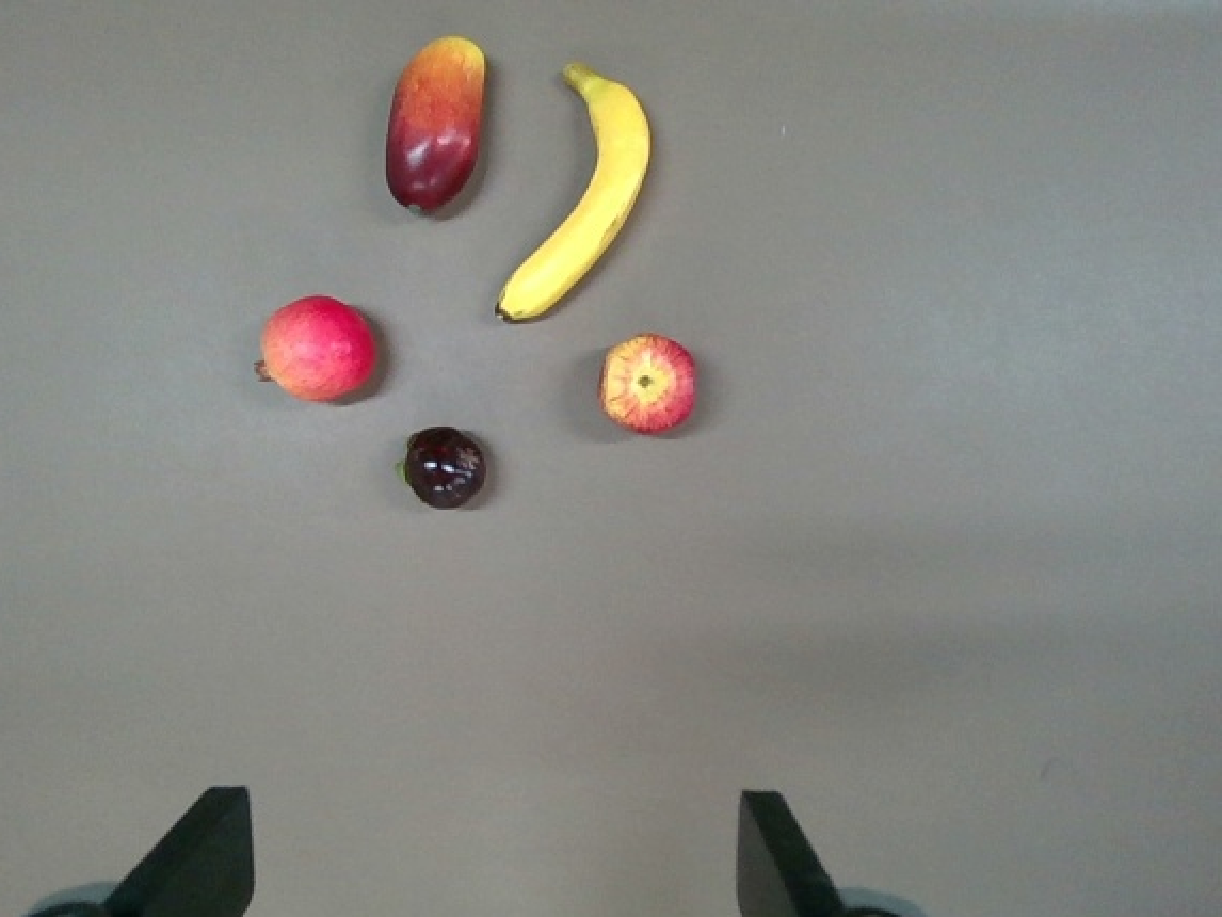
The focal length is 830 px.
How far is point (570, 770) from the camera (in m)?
0.663
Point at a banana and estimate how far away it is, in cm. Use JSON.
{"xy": [589, 195], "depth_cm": 58.7}
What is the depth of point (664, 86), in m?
0.611
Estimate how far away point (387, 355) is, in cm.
64.1
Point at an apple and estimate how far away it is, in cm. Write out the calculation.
Pixel: (649, 384)
Edge pixels: (648, 333), (648, 433)
Apparent span = 433 − 333 = 100 px
Actual span ≈ 6.9 cm
Depth = focal length × actual span / apparent span = 830 × 6.9 / 100 = 57.3 cm
